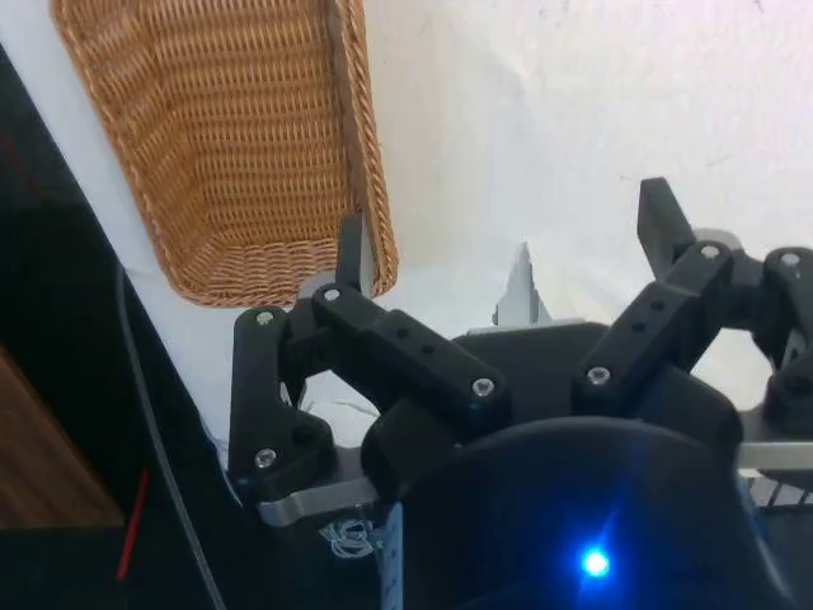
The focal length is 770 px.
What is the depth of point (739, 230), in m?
0.68
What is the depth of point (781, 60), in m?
0.56
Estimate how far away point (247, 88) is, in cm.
56.4
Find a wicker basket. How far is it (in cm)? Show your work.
Position in the image: (229, 126)
Edge pixels: (118, 161), (373, 125)
Span in pixels = sqrt((373 - 118)^2 + (161 - 125)^2) = 258 px
Physical span: about 18.7 cm
Depth = focal length * physical span / span in pixels = 770 * 18.7 / 258 = 55.8 cm
